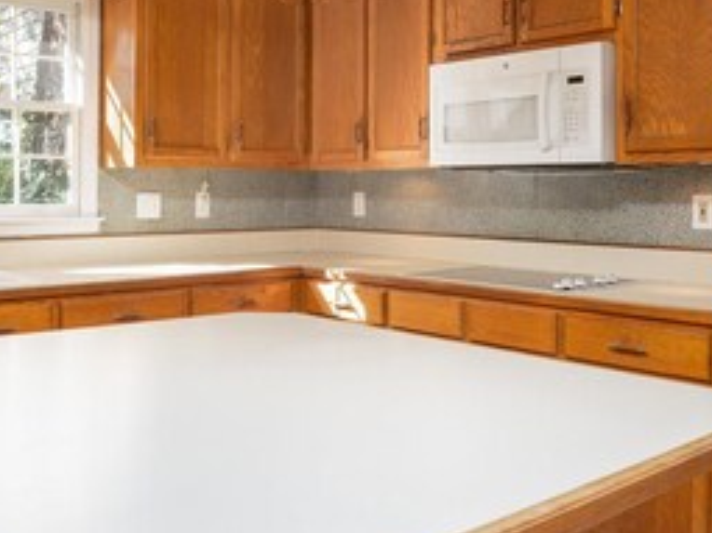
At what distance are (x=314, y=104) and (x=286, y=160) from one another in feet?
1.00

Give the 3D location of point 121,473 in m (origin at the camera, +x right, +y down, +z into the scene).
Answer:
(-0.26, 0.23, 0.99)

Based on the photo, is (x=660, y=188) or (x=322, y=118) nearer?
(x=660, y=188)

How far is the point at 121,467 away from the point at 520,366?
832 mm

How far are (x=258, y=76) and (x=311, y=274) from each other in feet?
3.24

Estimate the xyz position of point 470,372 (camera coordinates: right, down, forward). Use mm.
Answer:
(192, 177, 1565)

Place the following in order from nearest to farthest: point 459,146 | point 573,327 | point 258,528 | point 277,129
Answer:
point 258,528, point 573,327, point 459,146, point 277,129

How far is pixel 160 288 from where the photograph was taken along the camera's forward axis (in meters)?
3.28

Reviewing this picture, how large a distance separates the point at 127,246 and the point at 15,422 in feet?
9.13

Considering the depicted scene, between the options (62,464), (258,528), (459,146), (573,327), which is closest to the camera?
(258,528)

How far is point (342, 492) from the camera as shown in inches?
37.6

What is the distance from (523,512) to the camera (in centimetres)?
92

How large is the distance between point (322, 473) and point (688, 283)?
2.42m

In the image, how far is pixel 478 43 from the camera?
3.42m

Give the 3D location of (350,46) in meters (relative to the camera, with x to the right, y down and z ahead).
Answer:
(-0.03, -1.02, 3.97)

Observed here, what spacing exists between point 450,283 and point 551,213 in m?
0.67

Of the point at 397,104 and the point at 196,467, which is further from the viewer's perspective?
the point at 397,104

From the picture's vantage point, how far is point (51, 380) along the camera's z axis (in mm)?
1437

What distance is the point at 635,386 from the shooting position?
150 centimetres

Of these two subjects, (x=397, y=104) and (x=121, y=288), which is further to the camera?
(x=397, y=104)

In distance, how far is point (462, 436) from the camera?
118 cm

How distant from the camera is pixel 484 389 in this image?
1445mm

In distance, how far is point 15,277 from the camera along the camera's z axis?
3144mm
